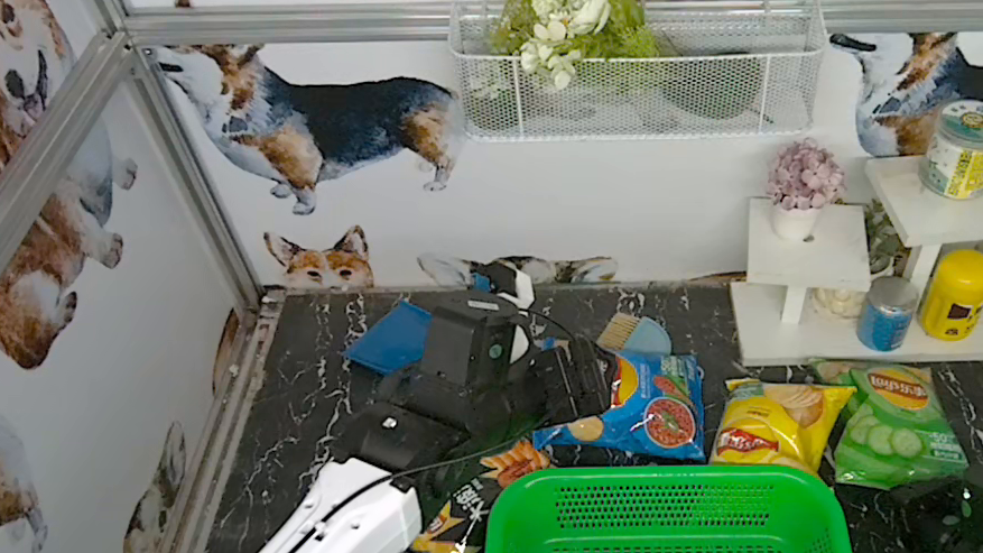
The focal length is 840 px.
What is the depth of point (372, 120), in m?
1.059
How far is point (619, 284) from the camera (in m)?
1.266
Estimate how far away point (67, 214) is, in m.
0.861
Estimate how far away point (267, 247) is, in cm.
121.8
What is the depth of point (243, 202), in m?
1.143
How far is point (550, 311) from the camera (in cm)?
122.4
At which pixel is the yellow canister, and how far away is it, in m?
(957, 291), 1.085 m
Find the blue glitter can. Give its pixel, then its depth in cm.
(887, 313), 109.7 cm
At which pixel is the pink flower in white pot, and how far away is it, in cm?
(803, 176), 99.8 cm
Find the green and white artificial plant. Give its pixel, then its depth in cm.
(576, 8), 79.3 cm
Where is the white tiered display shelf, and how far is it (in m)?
(900, 273), 1.145 m
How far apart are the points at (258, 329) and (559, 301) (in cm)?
44.4
